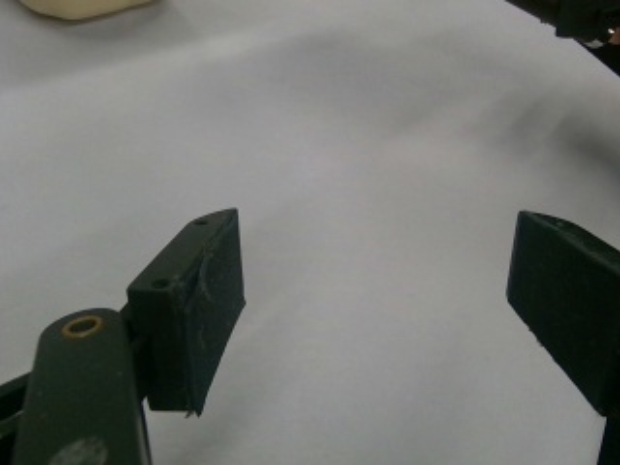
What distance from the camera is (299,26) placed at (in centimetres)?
27.9

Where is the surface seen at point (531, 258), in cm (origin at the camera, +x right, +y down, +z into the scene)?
(5.2, 0.6, 9.5)

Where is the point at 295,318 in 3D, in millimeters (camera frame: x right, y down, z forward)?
(-6, 35, 170)

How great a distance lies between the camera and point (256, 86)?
0.232 metres

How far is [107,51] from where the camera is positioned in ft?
0.677

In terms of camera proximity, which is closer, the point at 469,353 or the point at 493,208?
the point at 469,353

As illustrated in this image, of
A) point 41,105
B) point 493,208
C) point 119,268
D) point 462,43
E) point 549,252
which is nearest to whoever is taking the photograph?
point 549,252

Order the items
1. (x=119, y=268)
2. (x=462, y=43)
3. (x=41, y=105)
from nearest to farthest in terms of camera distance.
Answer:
(x=119, y=268), (x=41, y=105), (x=462, y=43)

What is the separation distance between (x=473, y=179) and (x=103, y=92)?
210 millimetres

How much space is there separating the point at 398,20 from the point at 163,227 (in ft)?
0.881

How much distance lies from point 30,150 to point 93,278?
0.060 m

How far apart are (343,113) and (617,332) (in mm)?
200

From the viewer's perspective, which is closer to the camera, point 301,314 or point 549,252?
point 549,252

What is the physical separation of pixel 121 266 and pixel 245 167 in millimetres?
72

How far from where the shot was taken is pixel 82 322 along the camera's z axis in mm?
71

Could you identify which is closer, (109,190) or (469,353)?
(109,190)

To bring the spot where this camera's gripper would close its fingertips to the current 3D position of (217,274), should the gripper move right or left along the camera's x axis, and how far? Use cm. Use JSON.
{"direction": "left", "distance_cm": 3.5}

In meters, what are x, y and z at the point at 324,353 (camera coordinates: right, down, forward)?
(0.006, 0.048, 0.167)

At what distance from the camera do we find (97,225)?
161mm

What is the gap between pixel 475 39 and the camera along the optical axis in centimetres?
36.2

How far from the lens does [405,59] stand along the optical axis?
0.306 m

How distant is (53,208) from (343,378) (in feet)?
0.416

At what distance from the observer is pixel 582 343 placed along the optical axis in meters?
0.079

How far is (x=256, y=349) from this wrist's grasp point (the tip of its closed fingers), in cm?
7.0

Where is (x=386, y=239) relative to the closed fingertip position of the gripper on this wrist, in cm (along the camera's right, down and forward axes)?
(2.2, -0.3, 9.7)

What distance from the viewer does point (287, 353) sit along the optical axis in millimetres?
162

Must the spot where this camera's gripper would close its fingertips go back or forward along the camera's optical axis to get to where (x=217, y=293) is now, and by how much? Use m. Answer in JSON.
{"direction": "back", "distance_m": 0.024}
